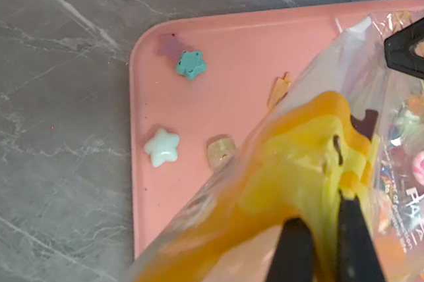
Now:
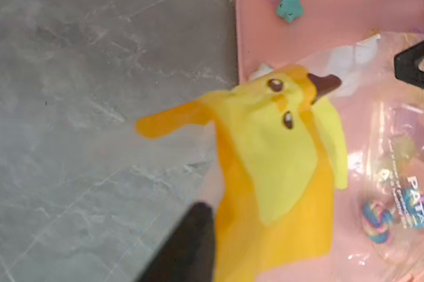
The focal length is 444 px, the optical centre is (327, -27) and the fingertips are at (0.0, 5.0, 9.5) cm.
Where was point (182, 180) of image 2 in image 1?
[64, 274]
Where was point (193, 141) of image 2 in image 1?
[77, 226]
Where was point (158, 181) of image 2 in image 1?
[35, 280]
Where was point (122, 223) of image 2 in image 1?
out of view
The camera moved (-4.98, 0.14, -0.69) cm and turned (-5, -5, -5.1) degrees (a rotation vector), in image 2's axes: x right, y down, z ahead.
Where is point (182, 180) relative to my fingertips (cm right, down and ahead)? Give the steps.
Match in image 1: (64, 274)
Lens distortion: small
Without the rotation = (64, 274) rotated by (5, 5, 5.1) degrees = (104, 188)
Disparity in x = 104 - 182 = -78 px
Pixels from centre = 104 - 327 = -223 px
Depth = (focal length * move right - pixels from centre * move ahead) / disparity = (444 * (-4.98) - (-223) * (-0.69)) / (-78) = (-2211.12 - 153.87) / (-78) = -2364.99 / (-78) = 30.3 cm
Right of the camera ≈ -9.9 cm
Down from the camera ≈ 13.2 cm
From the fingertips = (right, down, depth) - fingertips = (-9.9, 13.2, 30.3) - (0.0, 5.0, 9.5) = (-9.9, 8.2, 20.8) cm
Would the fingertips close on that exact spot? no
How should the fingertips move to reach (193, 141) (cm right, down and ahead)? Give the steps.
Match in image 1: (77, 226)
Lens distortion: small
Without the rotation = (77, 226) rotated by (5, 5, 5.1) degrees = (117, 148)
Disparity in x = 117 - 193 = -76 px
Pixels from centre = 117 - 327 = -210 px
Depth = (focal length * move right - pixels from centre * move ahead) / disparity = (444 * (-4.98) - (-210) * (-0.69)) / (-76) = (-2211.12 - 144.9) / (-76) = -2356.02 / (-76) = 31.0 cm
Right of the camera ≈ -9.3 cm
Down from the camera ≈ 11.0 cm
From the fingertips = (right, down, depth) - fingertips = (-9.3, 11.0, 31.0) - (0.0, 5.0, 9.5) = (-9.3, 6.0, 21.5) cm
Would the fingertips close on that exact spot? no
